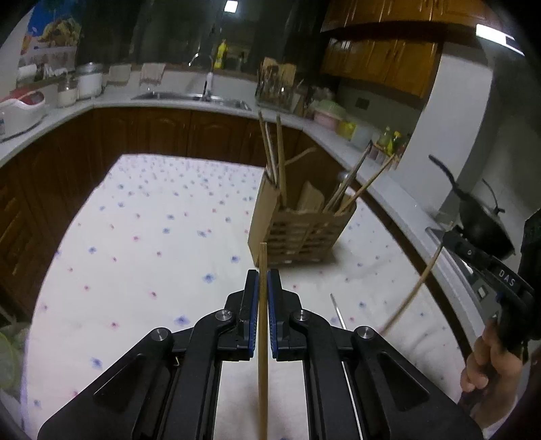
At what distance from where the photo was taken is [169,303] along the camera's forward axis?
243mm

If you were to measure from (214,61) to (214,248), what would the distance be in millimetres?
1663

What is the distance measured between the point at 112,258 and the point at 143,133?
114.8 cm

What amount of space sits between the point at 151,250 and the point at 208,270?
0.098 m

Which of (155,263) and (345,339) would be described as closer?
(345,339)

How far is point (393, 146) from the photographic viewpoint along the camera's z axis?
1047 mm

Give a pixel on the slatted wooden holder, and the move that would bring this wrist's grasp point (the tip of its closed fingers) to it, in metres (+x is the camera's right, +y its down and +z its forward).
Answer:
(297,234), offset (0.057, -0.017, 0.182)

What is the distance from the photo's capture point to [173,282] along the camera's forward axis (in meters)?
0.271

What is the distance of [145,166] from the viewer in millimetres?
486

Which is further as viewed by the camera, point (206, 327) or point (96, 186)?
point (96, 186)

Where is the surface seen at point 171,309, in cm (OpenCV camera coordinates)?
(-11.5, 11.3, 23.8)

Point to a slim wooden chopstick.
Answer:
(262, 304)

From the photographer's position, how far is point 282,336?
0.227 feet

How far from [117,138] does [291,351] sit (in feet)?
4.866

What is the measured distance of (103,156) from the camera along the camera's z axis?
3.581 feet

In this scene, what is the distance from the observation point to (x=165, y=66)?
3.970 feet

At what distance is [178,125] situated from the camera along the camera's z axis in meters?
1.113

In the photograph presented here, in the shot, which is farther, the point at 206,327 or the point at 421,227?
the point at 421,227

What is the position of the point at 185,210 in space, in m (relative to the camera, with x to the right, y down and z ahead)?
(-0.148, -0.025, 0.397)
